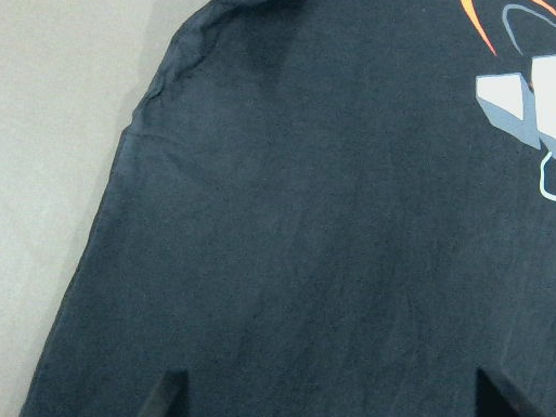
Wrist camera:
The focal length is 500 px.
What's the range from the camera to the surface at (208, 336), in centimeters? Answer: 23 centimeters
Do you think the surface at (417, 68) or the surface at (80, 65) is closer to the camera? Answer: the surface at (80, 65)
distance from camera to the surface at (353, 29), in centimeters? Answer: 26 centimeters
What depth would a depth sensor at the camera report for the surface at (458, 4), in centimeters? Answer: 28 centimeters
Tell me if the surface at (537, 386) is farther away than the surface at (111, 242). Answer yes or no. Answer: yes
